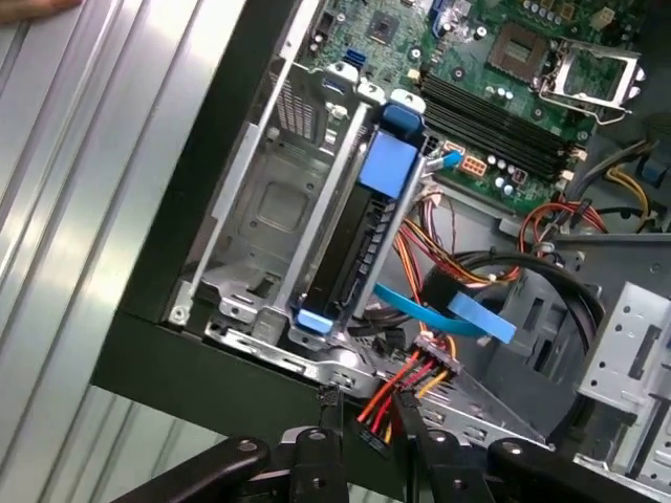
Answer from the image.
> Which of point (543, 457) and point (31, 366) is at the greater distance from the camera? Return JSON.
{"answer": "point (31, 366)"}
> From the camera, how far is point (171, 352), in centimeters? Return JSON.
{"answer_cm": 17.9}
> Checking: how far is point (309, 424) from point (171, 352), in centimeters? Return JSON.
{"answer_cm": 6.9}
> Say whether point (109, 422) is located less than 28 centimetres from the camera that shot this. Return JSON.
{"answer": false}
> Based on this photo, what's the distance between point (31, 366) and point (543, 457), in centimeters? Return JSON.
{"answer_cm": 39.1}
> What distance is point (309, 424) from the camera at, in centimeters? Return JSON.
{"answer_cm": 18.5}
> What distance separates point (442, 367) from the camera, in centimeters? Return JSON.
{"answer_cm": 18.6}
